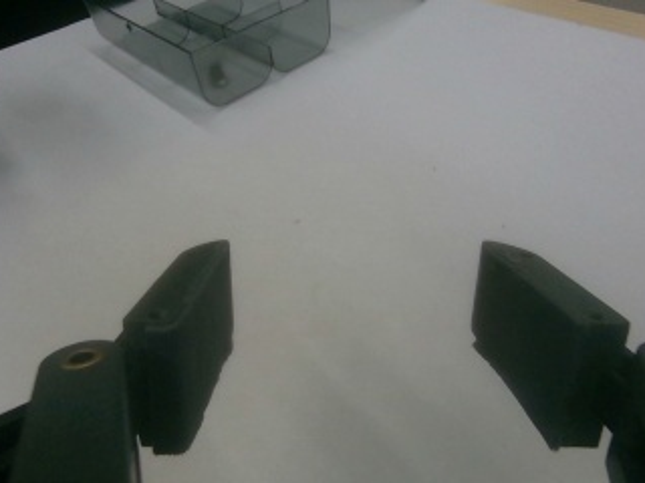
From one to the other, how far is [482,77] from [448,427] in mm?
248

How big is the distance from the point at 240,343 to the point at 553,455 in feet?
0.409

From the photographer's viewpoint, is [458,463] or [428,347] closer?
[458,463]

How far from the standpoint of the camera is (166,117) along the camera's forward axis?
1.024 ft

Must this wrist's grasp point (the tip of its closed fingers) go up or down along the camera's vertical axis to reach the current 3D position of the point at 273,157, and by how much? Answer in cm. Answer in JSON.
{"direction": "up", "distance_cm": 5.8}

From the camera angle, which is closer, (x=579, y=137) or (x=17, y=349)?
(x=17, y=349)

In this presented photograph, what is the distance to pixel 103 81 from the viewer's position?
0.357m

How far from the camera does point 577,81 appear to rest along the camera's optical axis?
0.982ft

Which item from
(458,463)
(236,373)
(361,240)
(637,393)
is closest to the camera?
(637,393)

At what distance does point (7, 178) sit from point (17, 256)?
80 mm

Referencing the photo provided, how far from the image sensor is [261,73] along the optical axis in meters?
0.322

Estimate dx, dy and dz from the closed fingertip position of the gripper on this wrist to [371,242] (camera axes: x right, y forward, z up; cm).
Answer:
(1.8, 10.8, 0.6)

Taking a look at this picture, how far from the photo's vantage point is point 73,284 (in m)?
0.219

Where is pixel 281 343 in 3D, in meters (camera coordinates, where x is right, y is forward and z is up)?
(-0.018, 0.188, -0.044)

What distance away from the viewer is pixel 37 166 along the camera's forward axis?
288mm

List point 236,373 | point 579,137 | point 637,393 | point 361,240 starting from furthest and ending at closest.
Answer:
1. point 579,137
2. point 361,240
3. point 236,373
4. point 637,393

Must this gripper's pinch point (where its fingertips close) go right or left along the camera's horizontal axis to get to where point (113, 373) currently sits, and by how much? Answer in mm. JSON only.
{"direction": "left", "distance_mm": 37}

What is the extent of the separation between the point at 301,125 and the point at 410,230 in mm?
115

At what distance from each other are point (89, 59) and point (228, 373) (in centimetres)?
34.7

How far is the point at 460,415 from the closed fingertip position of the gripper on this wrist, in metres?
0.088

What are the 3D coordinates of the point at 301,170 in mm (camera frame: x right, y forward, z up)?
(-13, 261, 43)

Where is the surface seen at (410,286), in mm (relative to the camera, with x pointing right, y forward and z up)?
(40, 201, -21)

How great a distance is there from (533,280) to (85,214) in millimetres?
247

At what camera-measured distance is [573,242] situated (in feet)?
0.690

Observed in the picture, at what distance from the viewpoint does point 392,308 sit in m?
0.194

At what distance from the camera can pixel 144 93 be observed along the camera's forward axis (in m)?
0.338

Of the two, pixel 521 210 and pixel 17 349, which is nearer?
pixel 17 349
